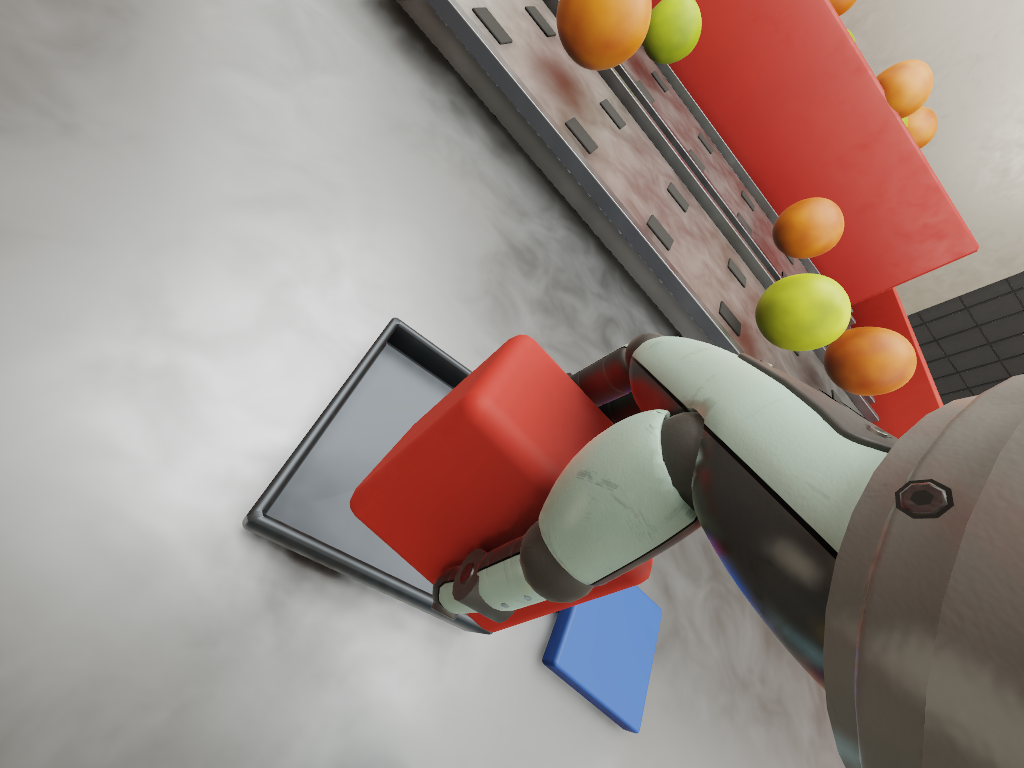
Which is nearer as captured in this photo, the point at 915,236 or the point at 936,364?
the point at 915,236

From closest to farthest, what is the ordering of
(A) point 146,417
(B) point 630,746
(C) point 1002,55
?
(A) point 146,417 < (B) point 630,746 < (C) point 1002,55

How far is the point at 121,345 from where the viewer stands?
0.687 feet

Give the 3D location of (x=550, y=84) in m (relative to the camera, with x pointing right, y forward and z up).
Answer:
(0.054, 0.565, 0.418)

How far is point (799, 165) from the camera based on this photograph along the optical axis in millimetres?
973

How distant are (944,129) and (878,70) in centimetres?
41.9

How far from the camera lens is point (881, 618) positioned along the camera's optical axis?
3.6 centimetres

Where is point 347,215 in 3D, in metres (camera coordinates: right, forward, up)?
(-0.131, 0.323, 0.135)

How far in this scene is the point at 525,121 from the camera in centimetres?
49.1

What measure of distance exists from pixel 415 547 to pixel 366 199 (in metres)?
0.312

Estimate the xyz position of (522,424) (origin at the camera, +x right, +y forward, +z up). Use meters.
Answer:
(0.003, 0.100, -0.010)

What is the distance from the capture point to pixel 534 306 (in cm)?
41.8

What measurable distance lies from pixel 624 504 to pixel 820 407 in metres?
0.035

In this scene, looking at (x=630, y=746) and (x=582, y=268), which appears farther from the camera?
(x=582, y=268)

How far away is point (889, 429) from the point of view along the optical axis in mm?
990

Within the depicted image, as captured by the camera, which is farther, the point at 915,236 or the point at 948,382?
the point at 948,382

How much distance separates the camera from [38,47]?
0.783 feet

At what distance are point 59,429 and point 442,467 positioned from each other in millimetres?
205

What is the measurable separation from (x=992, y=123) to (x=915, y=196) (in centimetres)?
170.3

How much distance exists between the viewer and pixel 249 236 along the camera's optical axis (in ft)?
0.886

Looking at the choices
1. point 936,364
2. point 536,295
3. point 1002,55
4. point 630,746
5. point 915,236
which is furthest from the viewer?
point 936,364

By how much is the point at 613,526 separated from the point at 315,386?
234 millimetres

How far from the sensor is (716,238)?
0.743 metres
